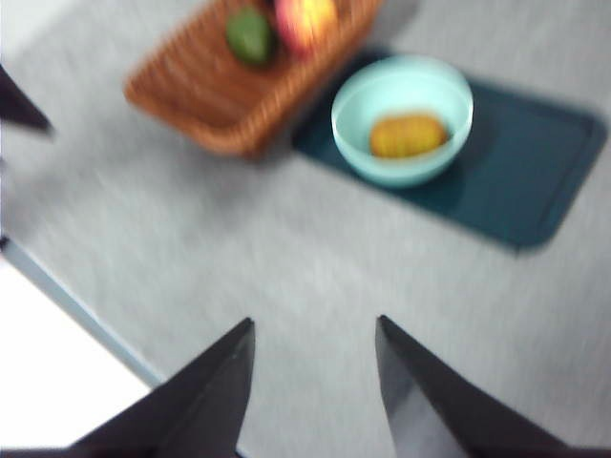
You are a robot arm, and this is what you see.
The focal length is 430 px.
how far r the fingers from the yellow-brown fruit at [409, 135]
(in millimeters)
The yellow-brown fruit at [409, 135] is 291 mm away.
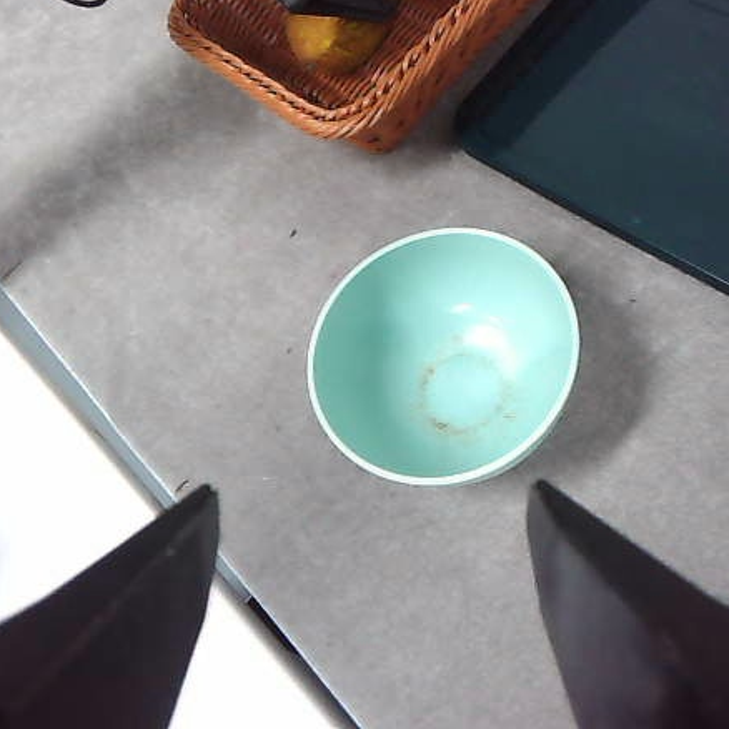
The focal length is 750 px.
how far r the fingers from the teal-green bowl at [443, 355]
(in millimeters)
The teal-green bowl is 261 mm away.
